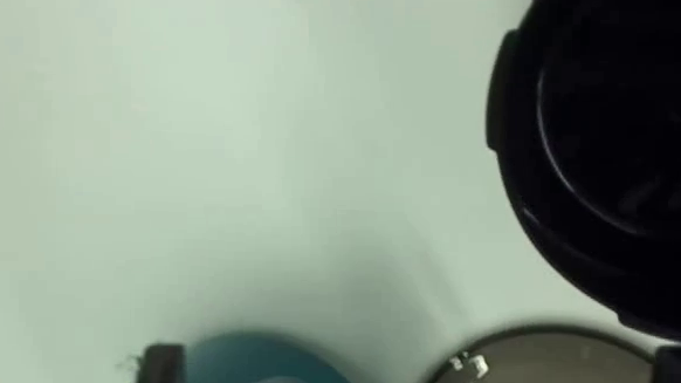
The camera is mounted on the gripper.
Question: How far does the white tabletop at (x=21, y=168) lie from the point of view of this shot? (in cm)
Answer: 37.5 cm

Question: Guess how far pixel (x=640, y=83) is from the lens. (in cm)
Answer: 30.7 cm

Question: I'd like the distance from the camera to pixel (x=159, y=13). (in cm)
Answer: 34.8 cm

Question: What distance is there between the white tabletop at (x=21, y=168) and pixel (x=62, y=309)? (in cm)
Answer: 6.8 cm

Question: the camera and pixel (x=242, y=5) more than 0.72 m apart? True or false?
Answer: false

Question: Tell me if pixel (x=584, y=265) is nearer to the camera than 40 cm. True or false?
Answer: true

